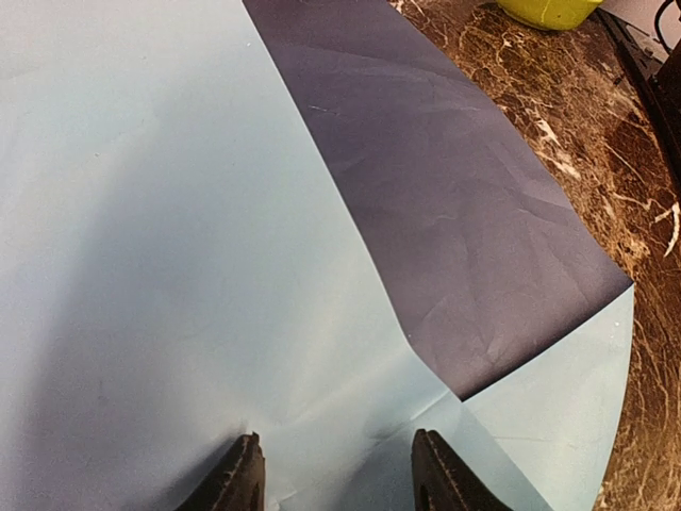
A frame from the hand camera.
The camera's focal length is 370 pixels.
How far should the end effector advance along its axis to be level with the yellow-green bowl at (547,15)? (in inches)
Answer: 8.2
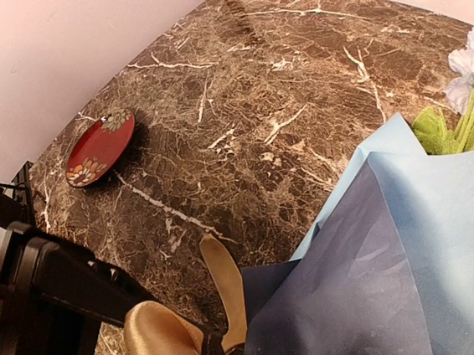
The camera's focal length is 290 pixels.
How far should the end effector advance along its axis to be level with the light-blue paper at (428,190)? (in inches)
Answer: 2.0
